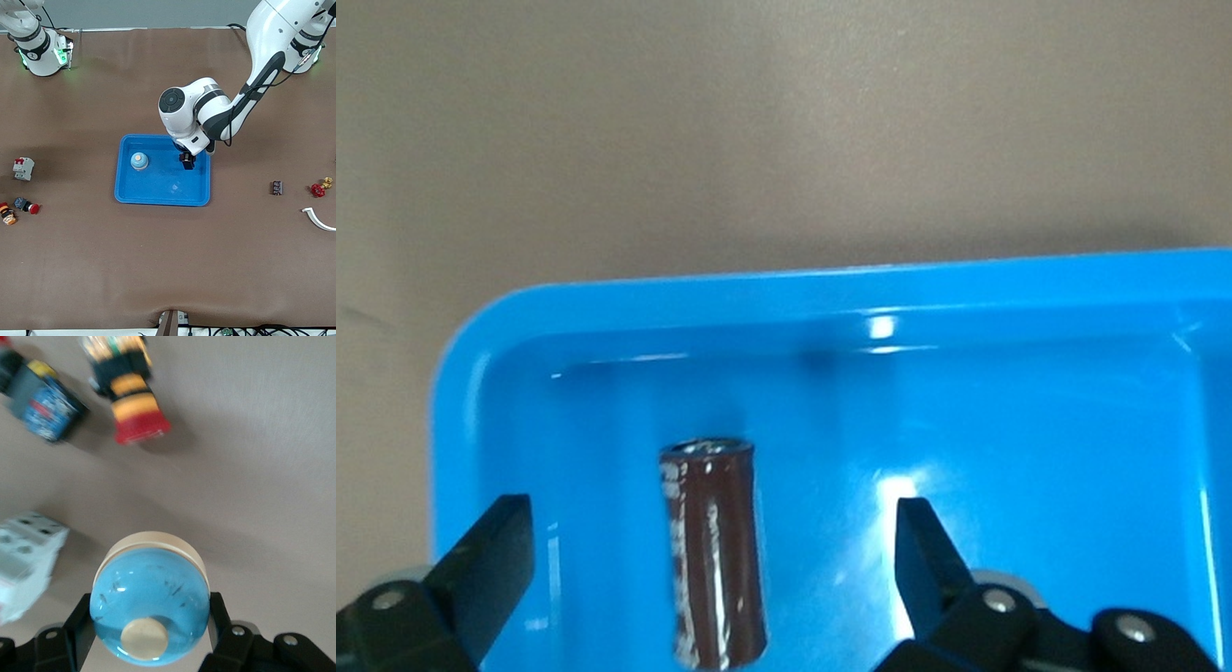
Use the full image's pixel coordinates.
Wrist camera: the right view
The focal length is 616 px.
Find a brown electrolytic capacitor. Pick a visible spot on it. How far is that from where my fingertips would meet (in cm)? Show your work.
Where the fingertips would meet: at (714, 530), depth ≈ 16.4 cm
Brown electrolytic capacitor: at (712, 551), depth ≈ 17.8 cm
Forward = object depth − fingertip depth = 17.8 − 16.4 = 1.4 cm
Right of the fingertips ≈ -0.1 cm
Down from the fingertips ≈ 1.1 cm
Total distance = √(forward² + right² + down²) = √(1.4² + (-0.1)² + 1.1²) = 1.8 cm
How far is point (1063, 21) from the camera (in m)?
0.207
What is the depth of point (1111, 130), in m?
0.205
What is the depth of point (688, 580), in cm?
17.8
